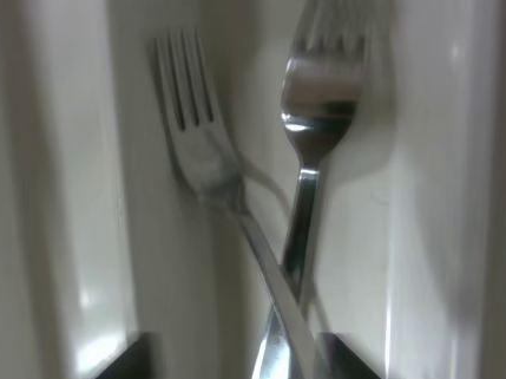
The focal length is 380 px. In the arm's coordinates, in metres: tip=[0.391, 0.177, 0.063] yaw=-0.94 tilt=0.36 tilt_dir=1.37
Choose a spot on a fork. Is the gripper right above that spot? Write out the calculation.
Fork: pixel (323, 84)
Spot straight below the gripper: (274, 270)
Gap right in the image: about 0.016 m
Gap up in the image: about 0.073 m
Image right, in the arm's axes = (cos(yaw), sin(yaw)) = (cos(-0.94), sin(-0.94)) = (0.590, -0.808)
Image up, in the arm's axes = (-sin(yaw), cos(yaw)) = (0.808, 0.590)
Move = gap right * image right + gap up * image up = 0.016 * (0.590, -0.808) + 0.073 * (0.808, 0.590) = (0.068, 0.030) m
New position = tip + move = (0.391, 0.177) + (0.068, 0.030) = (0.459, 0.207) m
Distance to move = sqrt(0.068^2 + 0.030^2) = 0.074 m
Lined up (within 0.02 m)? 0.074 >= 0.02, so no
